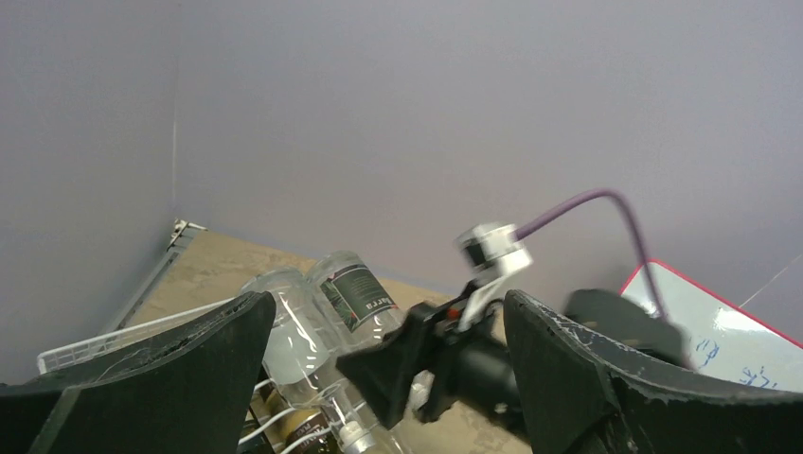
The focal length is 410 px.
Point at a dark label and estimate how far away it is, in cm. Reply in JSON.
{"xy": [352, 288], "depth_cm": 51.6}
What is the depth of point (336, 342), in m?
0.488
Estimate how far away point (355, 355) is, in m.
0.331
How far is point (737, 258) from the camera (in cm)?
81.5
